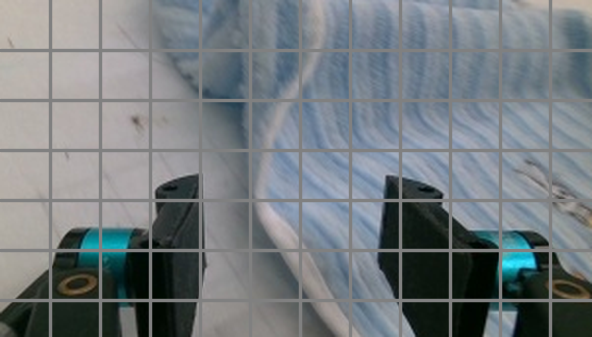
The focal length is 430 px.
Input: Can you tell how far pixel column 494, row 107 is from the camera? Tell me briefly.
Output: Roughly 22.1 cm from the viewpoint.
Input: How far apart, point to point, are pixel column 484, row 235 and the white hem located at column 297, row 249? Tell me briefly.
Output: Close to 5.8 cm.
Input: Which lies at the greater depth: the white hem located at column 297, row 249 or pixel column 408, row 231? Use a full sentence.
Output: The white hem located at column 297, row 249 is more distant.
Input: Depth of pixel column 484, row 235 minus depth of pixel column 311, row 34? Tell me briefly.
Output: Close to -6.9 cm.
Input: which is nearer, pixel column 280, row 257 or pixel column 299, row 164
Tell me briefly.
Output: Should be pixel column 280, row 257.
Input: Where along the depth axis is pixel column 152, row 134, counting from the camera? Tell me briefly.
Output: 14.5 cm.
